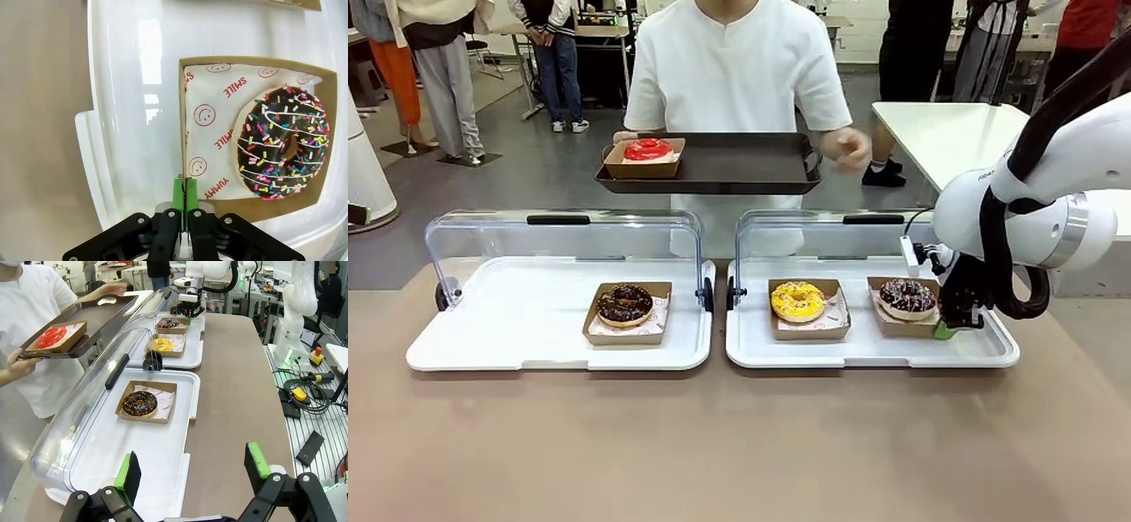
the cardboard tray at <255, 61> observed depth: 14.0 centimetres
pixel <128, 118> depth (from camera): 14.9 centimetres
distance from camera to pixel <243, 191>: 16.7 centimetres
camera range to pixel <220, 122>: 16.0 centimetres
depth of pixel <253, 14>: 13.7 centimetres
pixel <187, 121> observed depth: 15.8 centimetres
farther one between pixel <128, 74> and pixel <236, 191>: pixel <236, 191>
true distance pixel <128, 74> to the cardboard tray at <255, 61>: 10.0 centimetres
